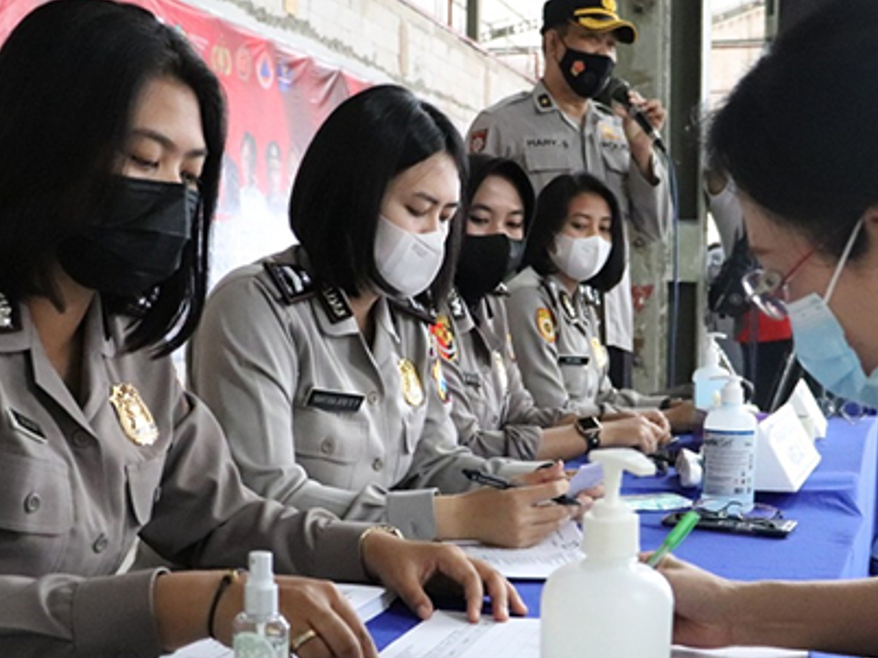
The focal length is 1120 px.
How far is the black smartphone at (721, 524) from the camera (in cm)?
152.9
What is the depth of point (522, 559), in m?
1.37
